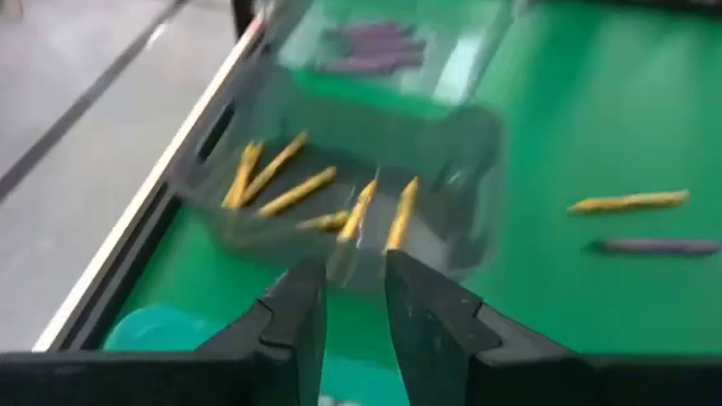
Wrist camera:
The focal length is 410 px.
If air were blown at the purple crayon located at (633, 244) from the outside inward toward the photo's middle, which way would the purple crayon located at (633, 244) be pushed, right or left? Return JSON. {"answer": "left"}
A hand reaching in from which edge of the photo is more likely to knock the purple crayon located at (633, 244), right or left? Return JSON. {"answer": "right"}
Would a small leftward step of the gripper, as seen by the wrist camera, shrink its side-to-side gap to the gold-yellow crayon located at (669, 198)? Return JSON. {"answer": "no"}
